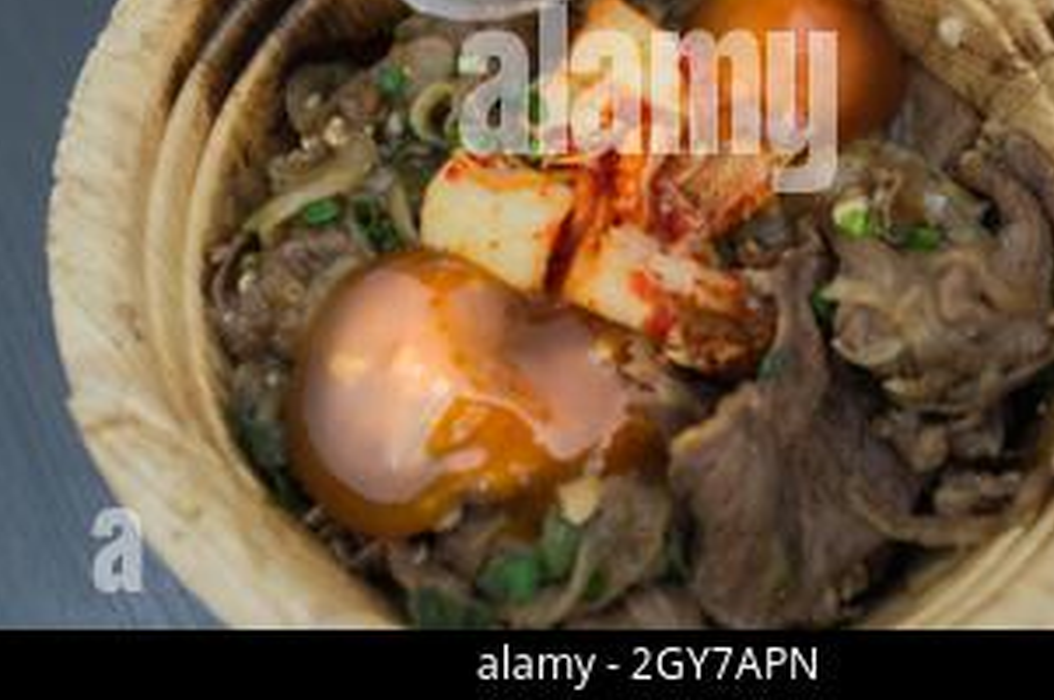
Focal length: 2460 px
Query: To pick up the sliced beef @ (x=786, y=481), how wide is it across in inches? Format: JSON
Result: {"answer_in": 1.3}
